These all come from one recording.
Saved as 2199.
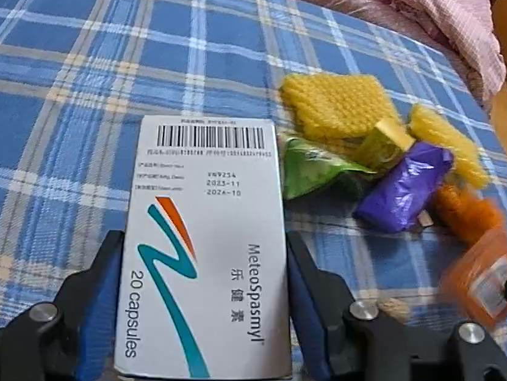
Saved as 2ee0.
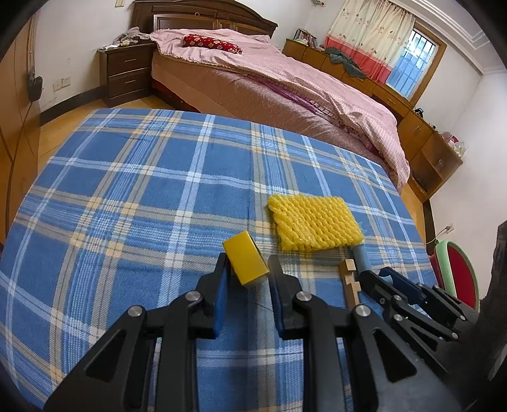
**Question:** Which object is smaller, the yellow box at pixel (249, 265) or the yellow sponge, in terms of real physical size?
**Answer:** The yellow box

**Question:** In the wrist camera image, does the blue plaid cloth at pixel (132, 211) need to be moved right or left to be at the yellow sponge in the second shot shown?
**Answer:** Right

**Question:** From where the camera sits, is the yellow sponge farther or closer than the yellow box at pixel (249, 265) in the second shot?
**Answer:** Farther

